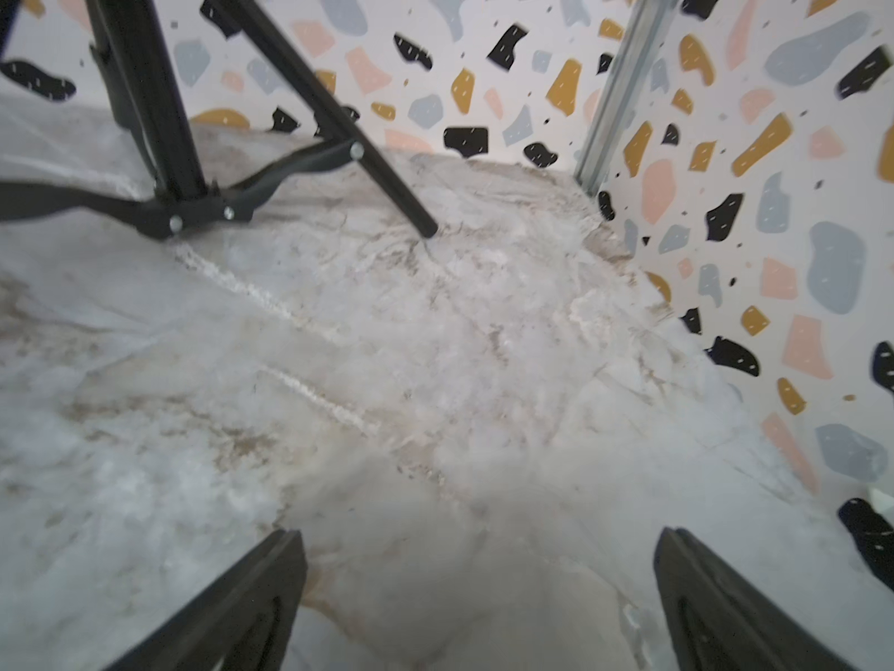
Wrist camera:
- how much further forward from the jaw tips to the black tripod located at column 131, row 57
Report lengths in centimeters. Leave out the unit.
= 15.3
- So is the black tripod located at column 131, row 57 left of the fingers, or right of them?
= left
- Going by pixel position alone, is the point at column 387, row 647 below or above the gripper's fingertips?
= below
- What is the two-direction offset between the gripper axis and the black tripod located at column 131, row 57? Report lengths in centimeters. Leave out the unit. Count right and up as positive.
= (-17.1, 11.8)
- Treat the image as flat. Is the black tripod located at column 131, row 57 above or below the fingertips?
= above
